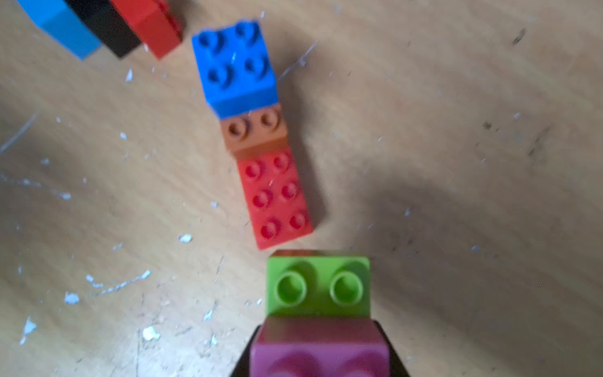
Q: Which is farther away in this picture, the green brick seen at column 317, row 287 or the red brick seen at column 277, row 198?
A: The red brick.
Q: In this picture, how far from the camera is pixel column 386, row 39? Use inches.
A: Approx. 7.6 in.
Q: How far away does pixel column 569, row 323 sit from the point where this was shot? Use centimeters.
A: Approx. 16.8 cm.
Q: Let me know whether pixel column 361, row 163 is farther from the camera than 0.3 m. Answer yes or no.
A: No.
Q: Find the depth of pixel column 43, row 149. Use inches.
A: Approx. 6.9 in.
